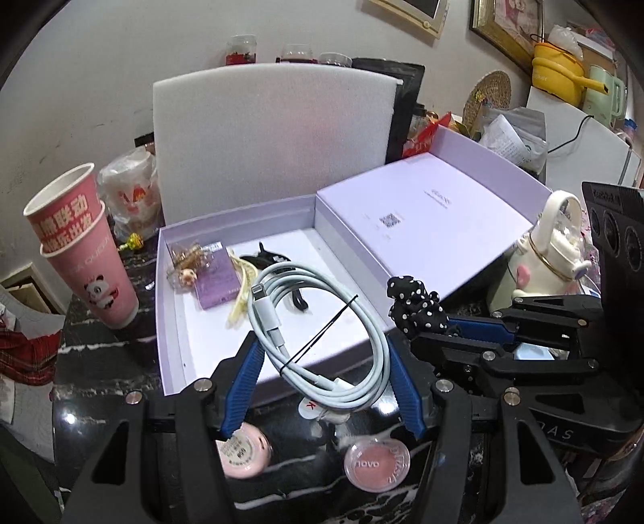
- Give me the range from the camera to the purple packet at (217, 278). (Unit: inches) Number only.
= 10.3
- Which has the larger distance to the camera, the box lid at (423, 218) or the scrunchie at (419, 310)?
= box lid
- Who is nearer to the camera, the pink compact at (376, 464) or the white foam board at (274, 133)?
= pink compact
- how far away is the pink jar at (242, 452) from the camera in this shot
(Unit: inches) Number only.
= 5.6
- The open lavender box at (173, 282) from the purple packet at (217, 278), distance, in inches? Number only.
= 2.2
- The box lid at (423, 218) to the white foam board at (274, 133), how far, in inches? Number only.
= 8.6
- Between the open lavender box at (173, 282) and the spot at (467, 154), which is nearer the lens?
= open lavender box at (173, 282)
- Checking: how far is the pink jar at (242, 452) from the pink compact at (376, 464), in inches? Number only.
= 4.2
